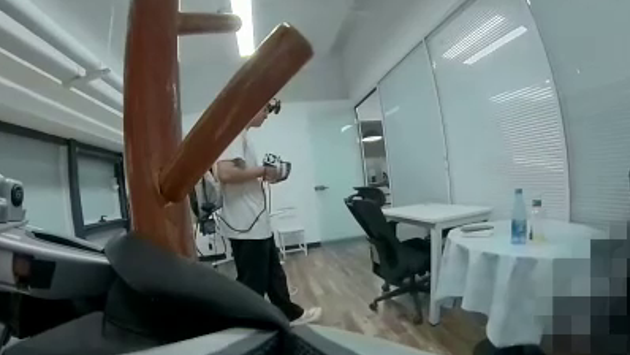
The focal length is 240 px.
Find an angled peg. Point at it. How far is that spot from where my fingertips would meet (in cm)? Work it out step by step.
Where the fingertips would meet: at (267, 320), depth ≈ 10.7 cm
Angled peg: at (239, 111), depth ≈ 9.2 cm
Ahead = object depth - fingertip depth = 9.2 - 10.7 = -1.5 cm
Right of the fingertips ≈ -1.0 cm
Down from the fingertips ≈ -9.1 cm
Total distance = √(ahead² + right² + down²) = √((-1.5)² + (-1.0)² + (-9.1)²) = 9.3 cm
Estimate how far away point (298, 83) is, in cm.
395.3
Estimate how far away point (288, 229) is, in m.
3.902
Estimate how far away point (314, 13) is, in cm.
280.7
